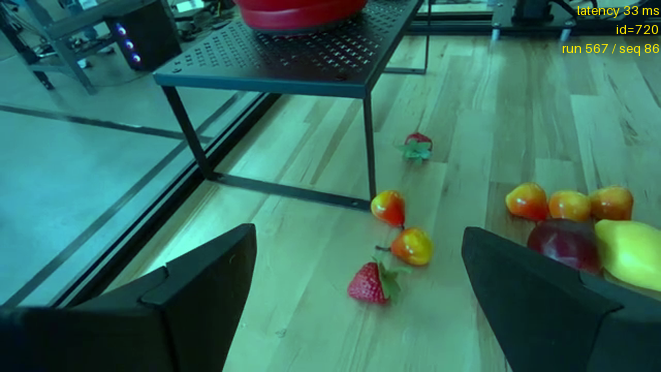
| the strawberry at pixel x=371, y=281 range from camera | 0.25 m |
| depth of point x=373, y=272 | 0.26 m |
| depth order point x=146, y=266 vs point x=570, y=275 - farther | point x=146, y=266 |
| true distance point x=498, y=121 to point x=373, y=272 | 0.29 m |
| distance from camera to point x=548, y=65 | 0.51 m |
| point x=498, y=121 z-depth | 0.42 m |
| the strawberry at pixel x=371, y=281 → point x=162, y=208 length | 0.25 m |
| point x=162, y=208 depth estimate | 0.37 m |
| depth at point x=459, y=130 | 0.42 m |
